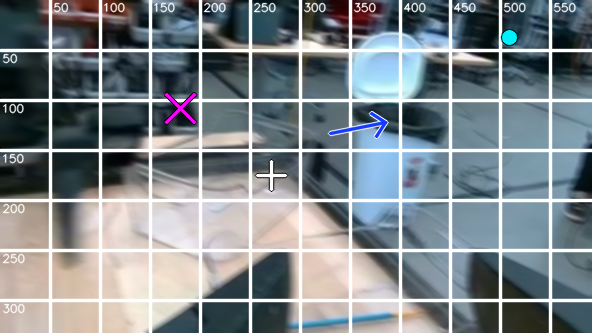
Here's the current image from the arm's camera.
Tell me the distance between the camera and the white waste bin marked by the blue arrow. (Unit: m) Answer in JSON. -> {"estimate_m": 2.09}
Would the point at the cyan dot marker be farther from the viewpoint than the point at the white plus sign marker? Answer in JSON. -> {"estimate": true}
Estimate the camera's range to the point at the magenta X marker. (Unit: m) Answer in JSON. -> {"estimate_m": 2.48}
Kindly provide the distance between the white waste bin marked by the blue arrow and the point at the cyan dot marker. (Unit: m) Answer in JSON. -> {"estimate_m": 4.33}
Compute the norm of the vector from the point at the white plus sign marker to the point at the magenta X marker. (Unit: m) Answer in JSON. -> {"estimate_m": 1.80}
